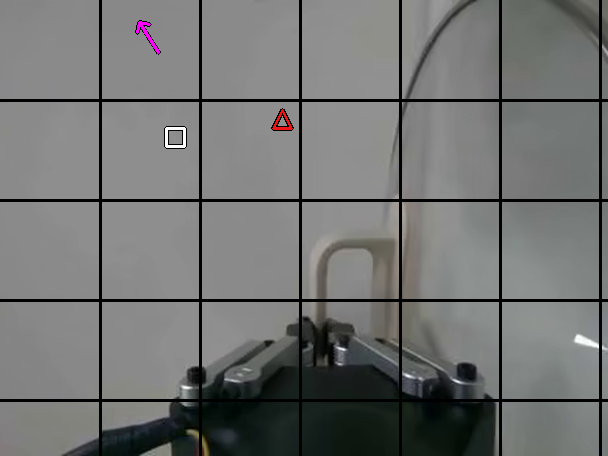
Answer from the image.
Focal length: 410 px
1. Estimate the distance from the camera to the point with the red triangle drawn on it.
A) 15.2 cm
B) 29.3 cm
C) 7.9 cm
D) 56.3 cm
D
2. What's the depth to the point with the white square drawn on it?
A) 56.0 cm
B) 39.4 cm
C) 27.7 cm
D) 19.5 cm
A
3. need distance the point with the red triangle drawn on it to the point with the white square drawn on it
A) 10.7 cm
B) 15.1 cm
B
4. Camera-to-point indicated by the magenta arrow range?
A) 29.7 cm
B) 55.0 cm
B
